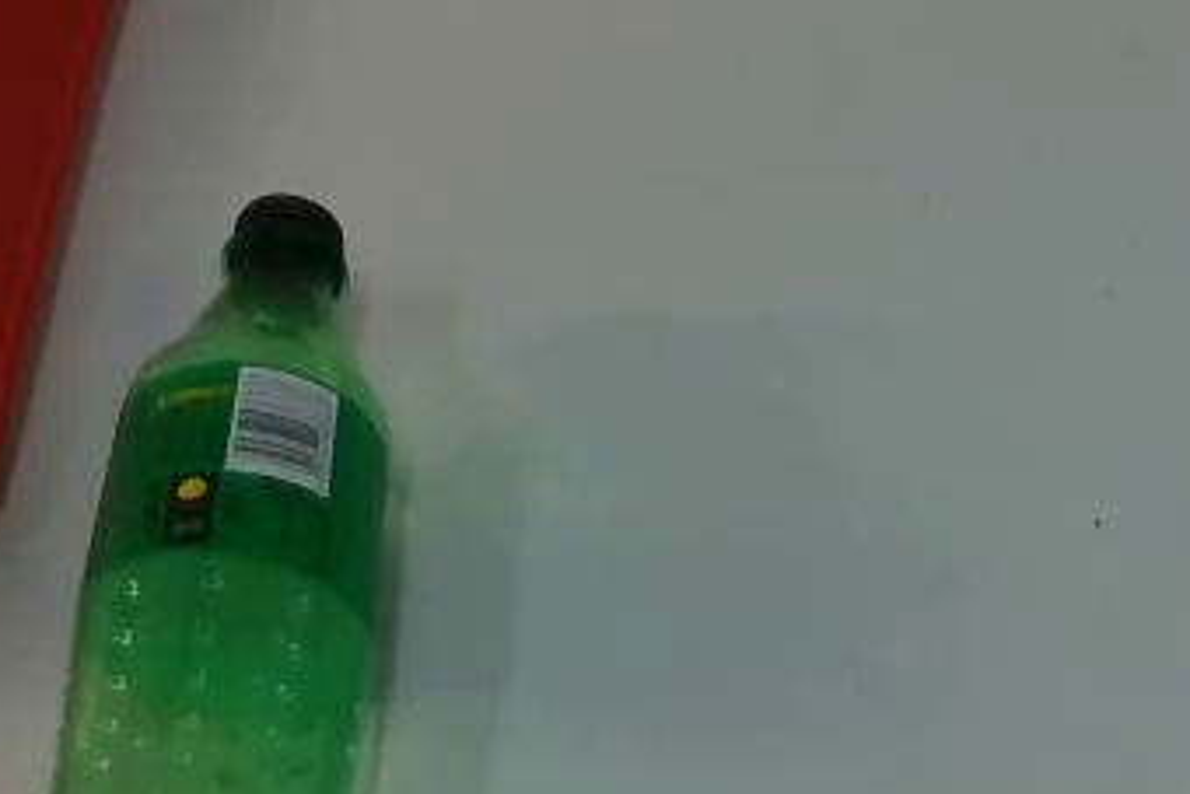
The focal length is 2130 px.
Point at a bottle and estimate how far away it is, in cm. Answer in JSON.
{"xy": [222, 687], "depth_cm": 44.2}
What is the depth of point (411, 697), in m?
0.506
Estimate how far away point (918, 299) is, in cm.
59.0
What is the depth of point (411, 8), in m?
0.689
